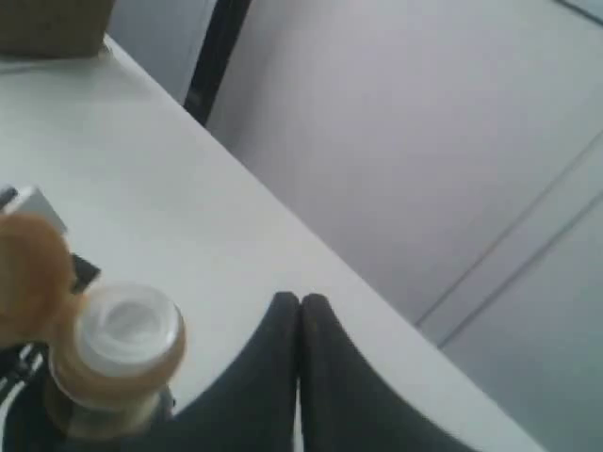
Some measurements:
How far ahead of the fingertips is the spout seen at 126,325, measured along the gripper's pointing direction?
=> 0.8 in.
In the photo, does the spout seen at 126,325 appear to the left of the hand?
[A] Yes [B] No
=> A
